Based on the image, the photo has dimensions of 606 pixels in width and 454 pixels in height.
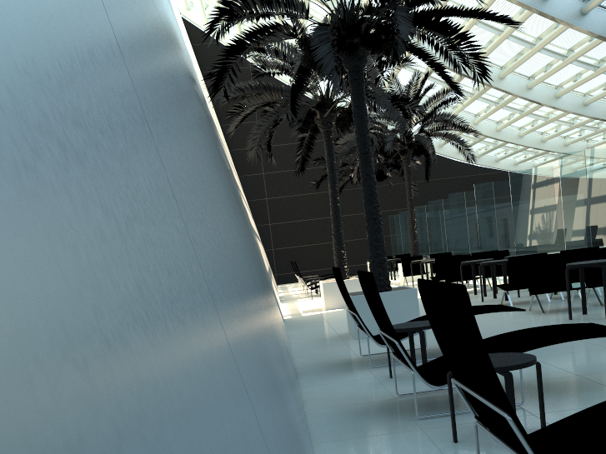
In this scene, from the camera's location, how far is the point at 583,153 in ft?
45.4

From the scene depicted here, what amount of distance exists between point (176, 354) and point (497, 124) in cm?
3021

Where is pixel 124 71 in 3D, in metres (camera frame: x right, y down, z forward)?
(-0.42, -0.36, 1.79)

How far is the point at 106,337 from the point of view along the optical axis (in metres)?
0.70

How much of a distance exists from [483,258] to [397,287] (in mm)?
6429

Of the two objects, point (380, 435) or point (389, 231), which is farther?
point (389, 231)

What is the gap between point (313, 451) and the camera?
4.79 metres

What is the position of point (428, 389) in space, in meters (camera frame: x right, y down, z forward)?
(1.13, 1.46, 6.41)

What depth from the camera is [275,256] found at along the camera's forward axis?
35.9 m

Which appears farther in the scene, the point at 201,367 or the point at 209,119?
the point at 209,119

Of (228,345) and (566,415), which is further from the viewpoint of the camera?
(566,415)

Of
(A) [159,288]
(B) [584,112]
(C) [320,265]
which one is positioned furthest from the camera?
(C) [320,265]

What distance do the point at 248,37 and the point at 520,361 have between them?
25.4ft

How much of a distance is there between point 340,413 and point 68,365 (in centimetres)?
551

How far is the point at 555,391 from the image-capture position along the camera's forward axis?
571cm

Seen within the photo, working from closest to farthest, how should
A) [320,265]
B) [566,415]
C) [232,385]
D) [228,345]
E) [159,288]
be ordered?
[159,288], [232,385], [228,345], [566,415], [320,265]

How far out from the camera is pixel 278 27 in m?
10.9

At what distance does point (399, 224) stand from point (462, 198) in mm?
11366

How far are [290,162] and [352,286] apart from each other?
1989 cm

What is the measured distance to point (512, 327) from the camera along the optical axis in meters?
9.90

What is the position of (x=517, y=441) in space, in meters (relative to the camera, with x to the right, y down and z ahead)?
(0.93, 0.92, 3.03)

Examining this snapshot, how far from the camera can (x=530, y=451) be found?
275cm

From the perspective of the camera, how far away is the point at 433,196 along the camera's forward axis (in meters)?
36.3
